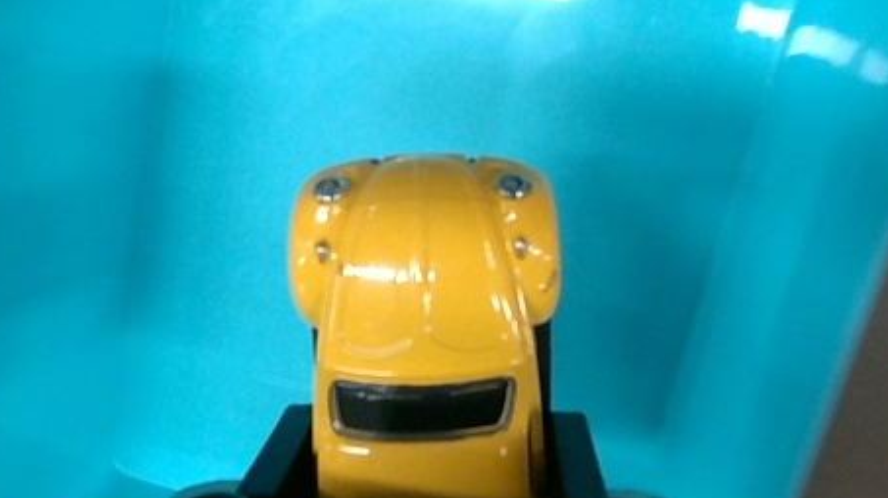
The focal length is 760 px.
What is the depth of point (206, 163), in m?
0.296
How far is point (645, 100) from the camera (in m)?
0.275
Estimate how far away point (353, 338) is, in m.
0.125
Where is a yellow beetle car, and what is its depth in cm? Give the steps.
Pixel: (422, 255)
Edges: (314, 403), (543, 403)
Size in pixels = 543 - 314 = 229 px
Actual size: about 3.9 cm
Distance = focal length * actual size / size in pixels = 760 * 3.9 / 229 = 12.9 cm
